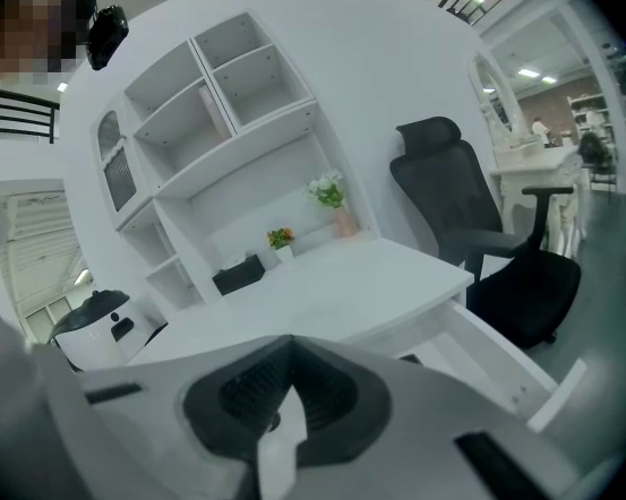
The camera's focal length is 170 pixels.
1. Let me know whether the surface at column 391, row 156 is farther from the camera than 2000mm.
Nope.
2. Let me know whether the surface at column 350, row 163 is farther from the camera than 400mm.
Yep.
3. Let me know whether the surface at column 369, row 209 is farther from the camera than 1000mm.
Nope.
